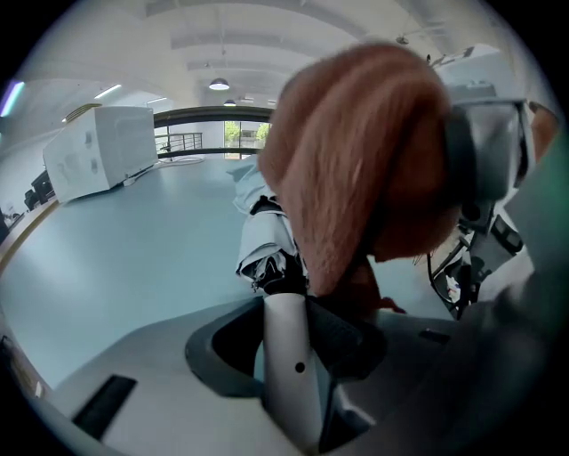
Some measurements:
- Calculate the distance from the surface at (181, 137) to the surface at (224, 141). Report lengths in millimetres.
- 1747mm
- The surface at (181, 137) — depth, in millimetres?
- 3824mm
- Say the depth of the surface at (211, 275). Report lengths in millimetres.
- 120mm
- i need the depth for the surface at (182, 136)
Report lengths in millimetres.
- 3859mm
- The surface at (224, 141) is less than 2200mm from camera, true? Write 1 for yes and 0 for no.
- 0
- Which is at less depth: the surface at (177, 157) or the surface at (172, 240)?
- The surface at (172, 240)
- What's the z-distance of the surface at (227, 118) from the camera, in millimetres?
- 558mm
